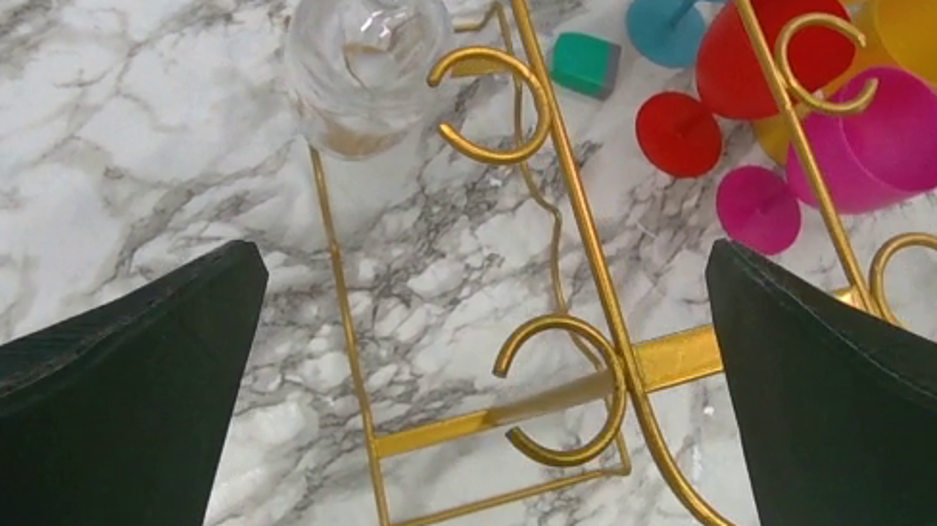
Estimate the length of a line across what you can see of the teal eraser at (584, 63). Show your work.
Real size ≈ 4.6 cm
Opposite edges: (578, 91), (591, 35)
Apparent size = √((591 − 578)² + (91 − 35)²) = 57 px
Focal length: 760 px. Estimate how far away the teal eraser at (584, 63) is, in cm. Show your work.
Distance from the camera = focal length × real size ÷ apparent size = 760 × 4.6 ÷ 57 = 61.3 cm
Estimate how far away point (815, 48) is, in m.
0.49
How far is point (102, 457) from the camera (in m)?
0.09
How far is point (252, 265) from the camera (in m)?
0.14
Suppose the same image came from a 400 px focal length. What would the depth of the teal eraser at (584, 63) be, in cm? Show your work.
Distance from the camera = focal length × real size ÷ apparent size = 400 × 4.6 ÷ 57 = 32.3 cm
